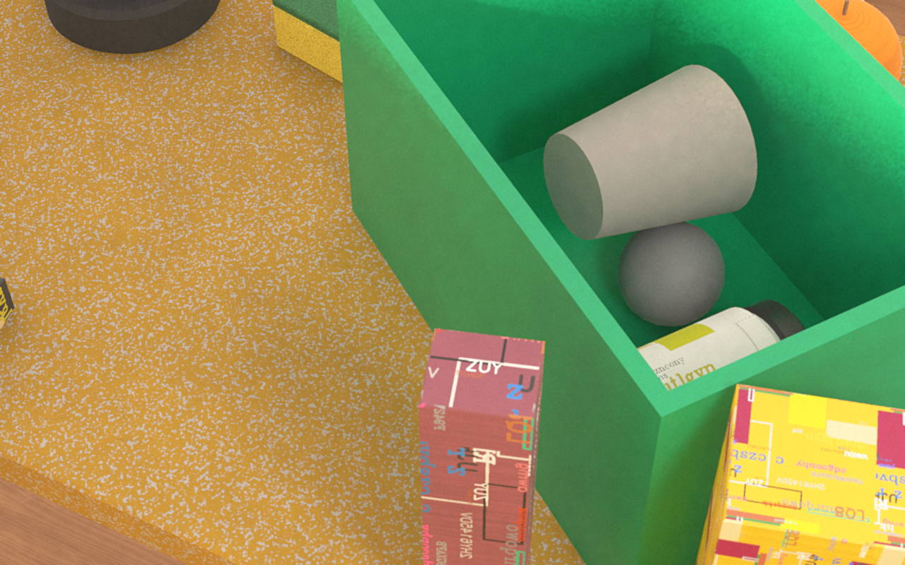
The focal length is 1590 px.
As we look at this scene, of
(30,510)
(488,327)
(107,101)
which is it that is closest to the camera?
(488,327)

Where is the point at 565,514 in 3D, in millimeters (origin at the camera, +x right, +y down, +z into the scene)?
(54, 112, 766)

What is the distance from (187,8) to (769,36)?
38.0 cm

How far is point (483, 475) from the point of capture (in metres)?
0.64

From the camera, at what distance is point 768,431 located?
59.9cm

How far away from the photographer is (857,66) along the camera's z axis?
746 millimetres

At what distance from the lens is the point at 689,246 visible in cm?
81.9

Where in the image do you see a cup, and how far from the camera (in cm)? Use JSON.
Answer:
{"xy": [654, 158], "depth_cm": 78.7}

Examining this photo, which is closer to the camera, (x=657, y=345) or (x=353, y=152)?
(x=657, y=345)

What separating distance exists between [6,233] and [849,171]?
46.7 cm

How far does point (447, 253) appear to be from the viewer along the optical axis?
0.78 metres

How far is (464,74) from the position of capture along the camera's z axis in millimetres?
867

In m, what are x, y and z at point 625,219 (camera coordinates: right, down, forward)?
(0.087, -0.032, 0.794)

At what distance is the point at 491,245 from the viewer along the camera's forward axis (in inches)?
28.38

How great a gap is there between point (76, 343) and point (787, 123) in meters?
0.39

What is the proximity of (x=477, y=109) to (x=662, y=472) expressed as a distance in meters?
0.31

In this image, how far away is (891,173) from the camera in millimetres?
752

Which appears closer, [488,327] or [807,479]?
[807,479]
